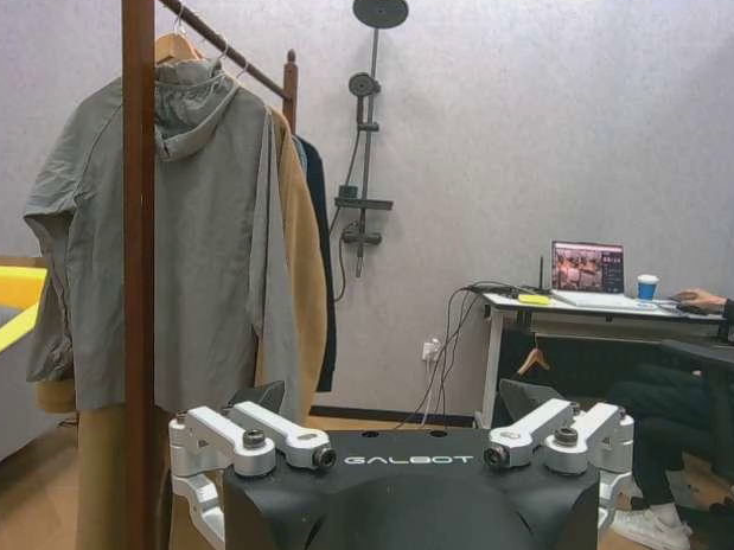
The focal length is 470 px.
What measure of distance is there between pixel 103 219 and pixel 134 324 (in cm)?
22.2

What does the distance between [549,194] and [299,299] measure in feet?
5.869

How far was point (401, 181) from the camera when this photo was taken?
7.634 ft

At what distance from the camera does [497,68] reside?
225.7 cm

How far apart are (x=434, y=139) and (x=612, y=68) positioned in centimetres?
91.7

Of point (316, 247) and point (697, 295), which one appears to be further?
point (697, 295)

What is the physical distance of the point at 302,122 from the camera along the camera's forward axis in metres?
2.308

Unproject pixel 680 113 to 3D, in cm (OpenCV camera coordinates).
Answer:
(152.5, -78.9, 225.5)

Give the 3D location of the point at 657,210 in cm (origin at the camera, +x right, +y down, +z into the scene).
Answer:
(144.8, -32.2, 230.5)

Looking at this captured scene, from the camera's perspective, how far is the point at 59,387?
0.973m

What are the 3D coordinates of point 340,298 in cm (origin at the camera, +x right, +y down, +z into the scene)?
(-13.2, 11.8, 237.2)

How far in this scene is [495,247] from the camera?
234.7 centimetres

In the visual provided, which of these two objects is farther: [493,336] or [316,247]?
[493,336]

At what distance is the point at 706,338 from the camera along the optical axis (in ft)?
6.438

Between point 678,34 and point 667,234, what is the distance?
94.8 cm

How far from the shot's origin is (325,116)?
230.5 cm

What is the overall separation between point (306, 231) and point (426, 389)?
5.558 feet

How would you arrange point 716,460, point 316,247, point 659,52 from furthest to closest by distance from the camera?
point 659,52, point 716,460, point 316,247

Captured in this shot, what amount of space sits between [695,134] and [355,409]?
7.169 feet

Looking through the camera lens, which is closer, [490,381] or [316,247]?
[316,247]

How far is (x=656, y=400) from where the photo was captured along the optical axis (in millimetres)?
1544

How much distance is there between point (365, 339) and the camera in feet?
7.918

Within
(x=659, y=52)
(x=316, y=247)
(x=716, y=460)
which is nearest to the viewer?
(x=316, y=247)
